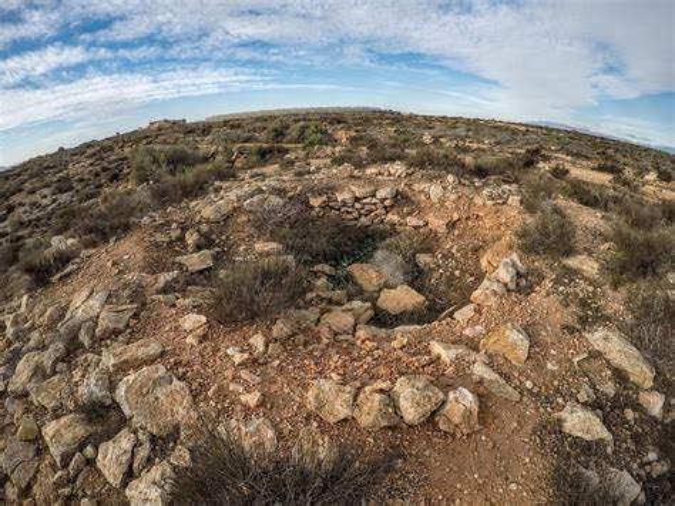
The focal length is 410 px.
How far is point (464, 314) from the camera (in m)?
4.434
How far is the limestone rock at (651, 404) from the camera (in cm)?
355.1
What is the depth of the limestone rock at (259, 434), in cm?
307.5
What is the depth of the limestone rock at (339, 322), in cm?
457.0
